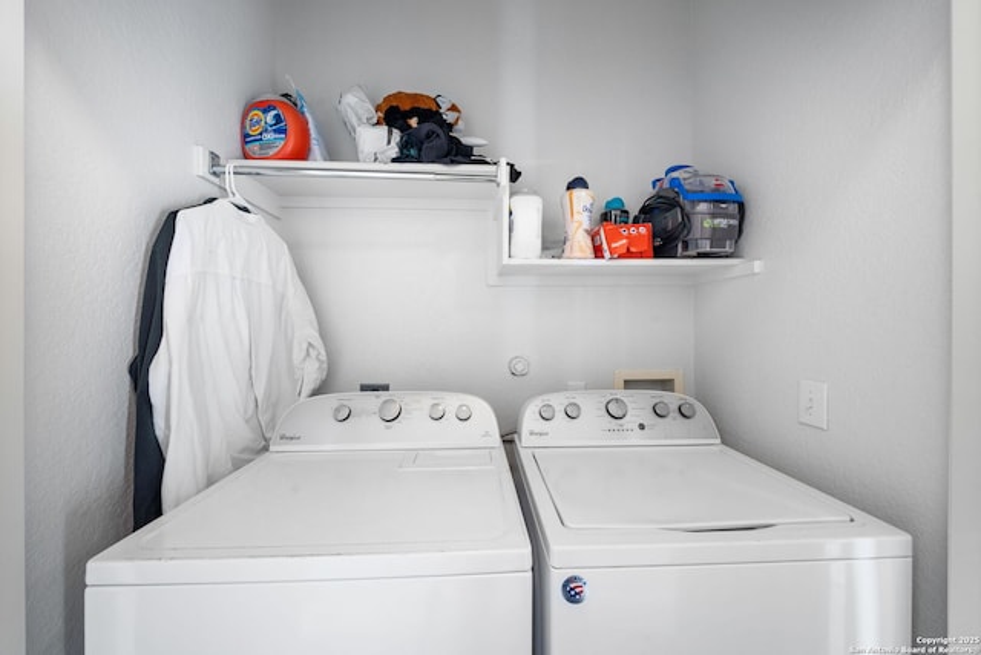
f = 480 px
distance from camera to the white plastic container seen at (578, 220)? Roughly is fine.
133 centimetres.
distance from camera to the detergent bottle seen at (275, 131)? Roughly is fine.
130 centimetres.
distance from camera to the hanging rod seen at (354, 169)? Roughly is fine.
128 centimetres.
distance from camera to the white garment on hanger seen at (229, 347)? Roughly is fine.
116 centimetres.
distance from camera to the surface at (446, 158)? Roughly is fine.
130 centimetres.
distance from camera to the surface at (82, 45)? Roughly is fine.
89 centimetres.
